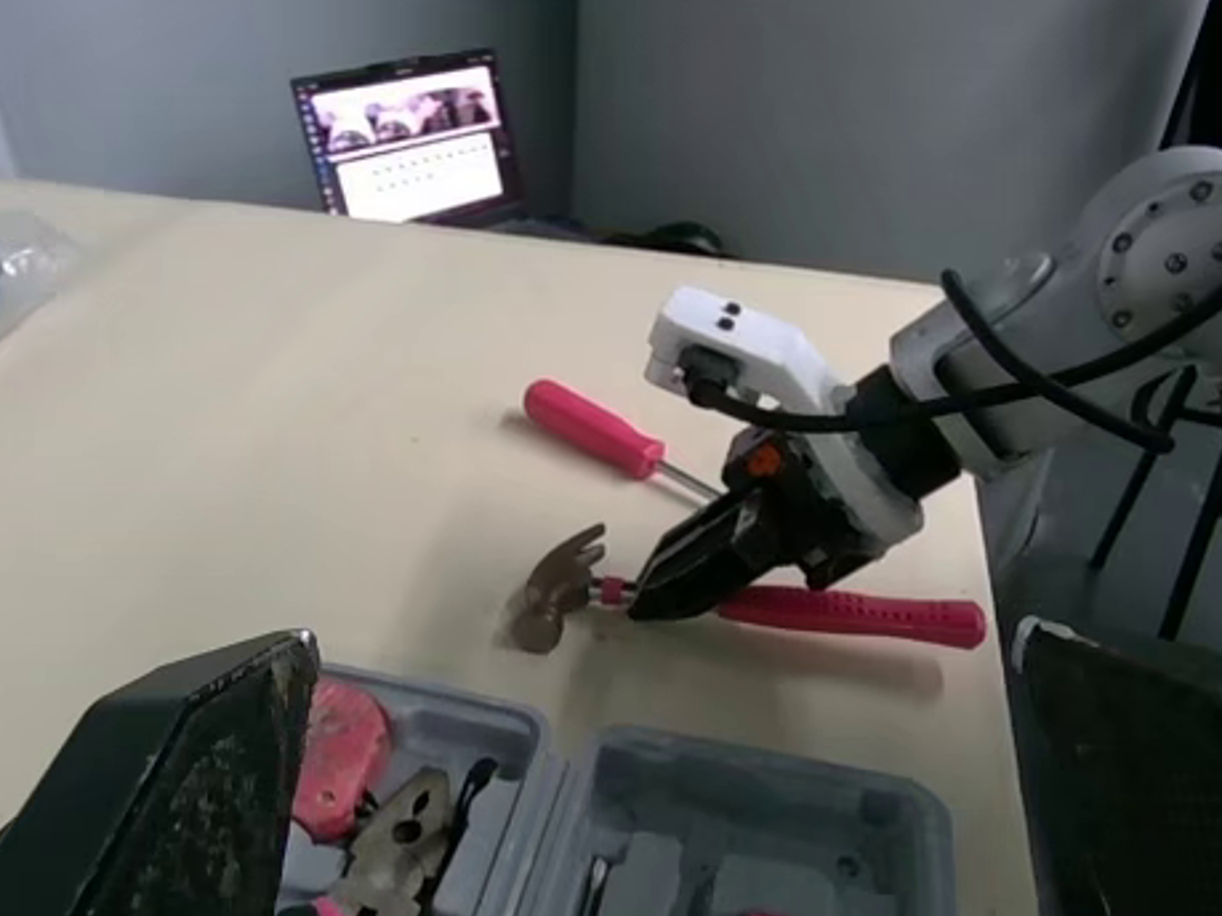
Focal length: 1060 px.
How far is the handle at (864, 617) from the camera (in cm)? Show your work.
True size ~ 9.8 cm
Edges: (720, 608), (985, 626)
Apparent size = sqrt((985 - 720)**2 + (626 - 608)**2) = 266 px
Distance = focal length * true size / apparent size = 1060 * 9.8 / 266 = 39.1 cm
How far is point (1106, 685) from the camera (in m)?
0.09
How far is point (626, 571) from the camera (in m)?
0.45
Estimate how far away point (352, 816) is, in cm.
32.1
